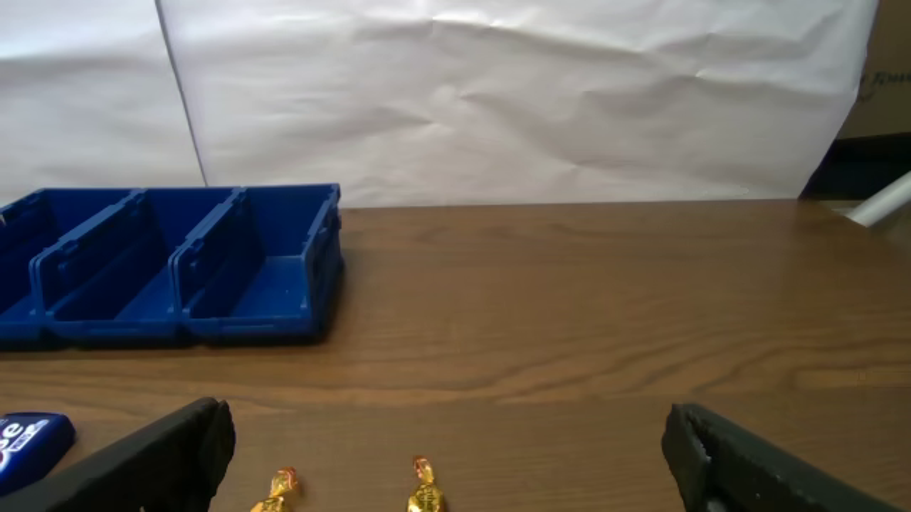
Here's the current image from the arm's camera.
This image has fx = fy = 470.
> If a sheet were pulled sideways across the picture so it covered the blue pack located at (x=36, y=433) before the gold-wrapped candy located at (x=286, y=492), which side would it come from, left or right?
left
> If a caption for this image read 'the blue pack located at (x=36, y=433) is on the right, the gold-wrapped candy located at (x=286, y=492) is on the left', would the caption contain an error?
yes
